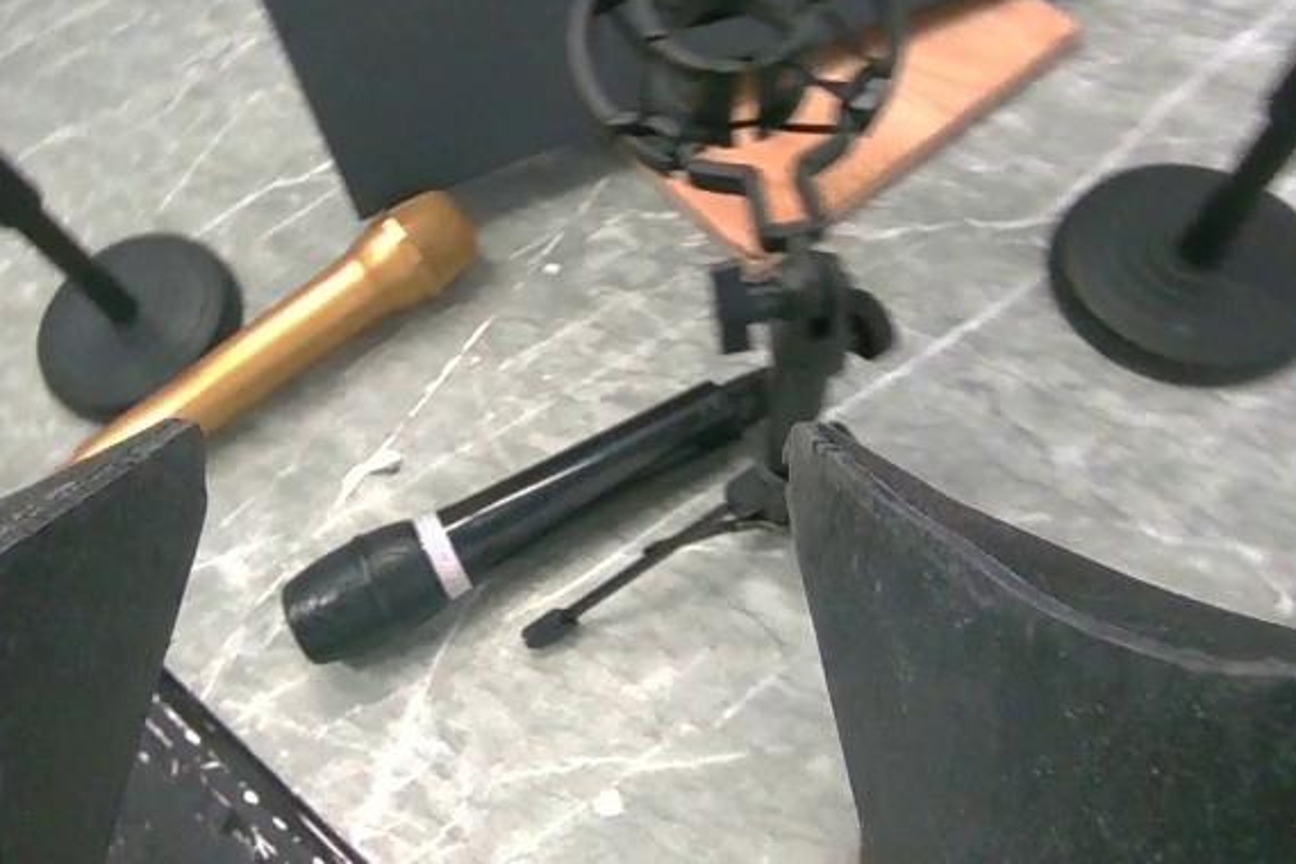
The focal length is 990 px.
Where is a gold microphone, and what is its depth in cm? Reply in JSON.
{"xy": [412, 251], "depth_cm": 46.7}
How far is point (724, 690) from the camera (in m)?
0.384
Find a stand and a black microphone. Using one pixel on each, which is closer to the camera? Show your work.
Stand: pixel (144, 308), depth ≈ 50.7 cm
Black microphone: pixel (378, 585), depth ≈ 38.8 cm
Depths: 38.8 < 50.7
Answer: black microphone
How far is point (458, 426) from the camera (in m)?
0.462
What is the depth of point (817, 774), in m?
0.363
